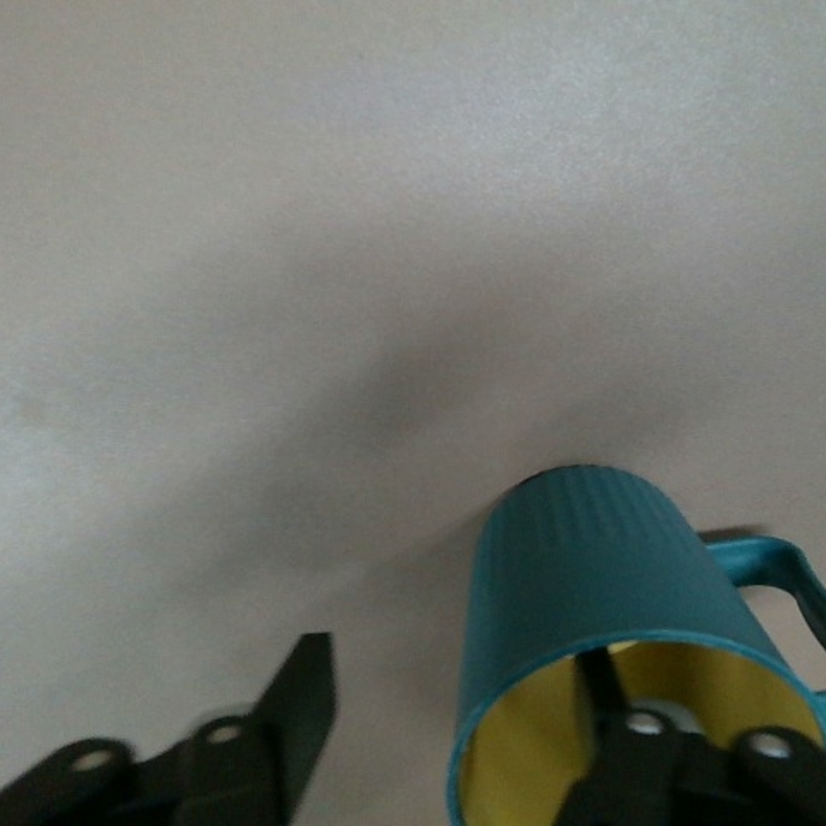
- Does the cup at (597, 551) lie left or right of the jaws? Tell me briefly.
- Should be right.
